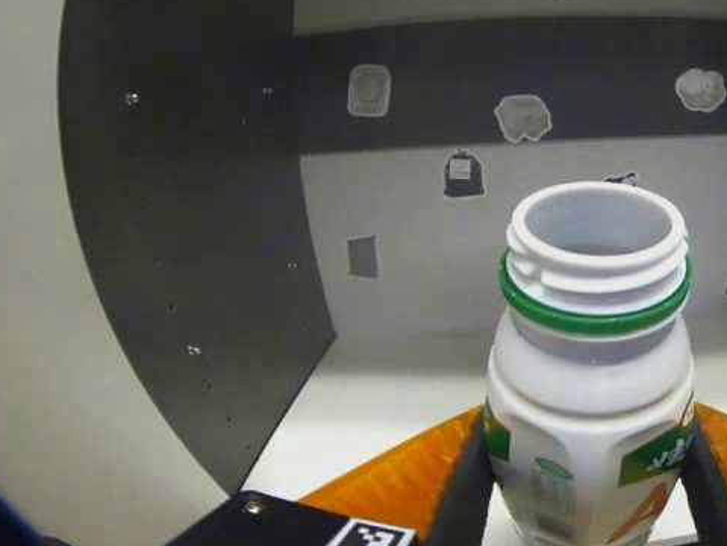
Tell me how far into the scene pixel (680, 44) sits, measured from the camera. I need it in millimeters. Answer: 301
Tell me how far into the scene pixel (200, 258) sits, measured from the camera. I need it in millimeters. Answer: 305
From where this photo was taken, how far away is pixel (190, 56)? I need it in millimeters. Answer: 269
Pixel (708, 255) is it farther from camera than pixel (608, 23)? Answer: yes
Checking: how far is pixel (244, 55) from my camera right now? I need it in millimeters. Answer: 332
